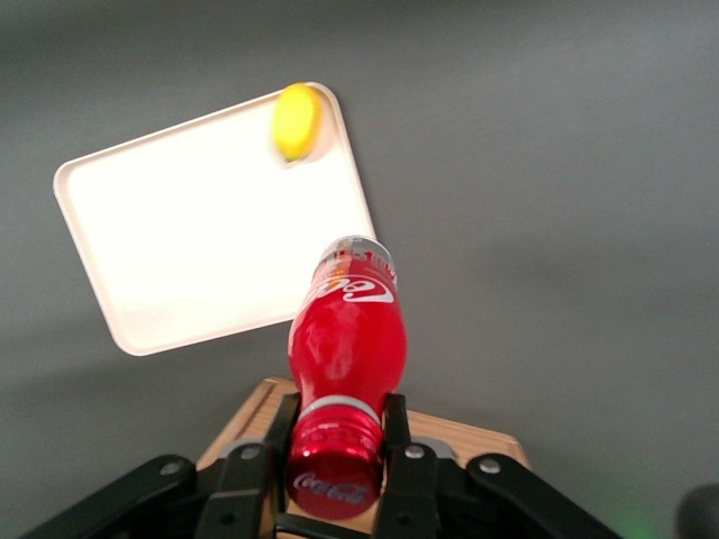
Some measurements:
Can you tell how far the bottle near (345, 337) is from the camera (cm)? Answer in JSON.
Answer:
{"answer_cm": 16.5}
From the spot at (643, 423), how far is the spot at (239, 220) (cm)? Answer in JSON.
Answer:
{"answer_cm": 56.4}
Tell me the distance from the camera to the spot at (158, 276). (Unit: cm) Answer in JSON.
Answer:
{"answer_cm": 55.6}
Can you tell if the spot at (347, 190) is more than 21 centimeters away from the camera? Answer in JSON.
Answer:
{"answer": true}
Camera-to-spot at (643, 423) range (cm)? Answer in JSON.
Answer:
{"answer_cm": 53.8}
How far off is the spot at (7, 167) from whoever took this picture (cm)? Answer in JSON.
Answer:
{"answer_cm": 54.4}
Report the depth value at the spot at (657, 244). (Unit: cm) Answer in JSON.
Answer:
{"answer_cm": 49.3}
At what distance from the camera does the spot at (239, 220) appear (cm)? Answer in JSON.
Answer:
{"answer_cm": 53.2}
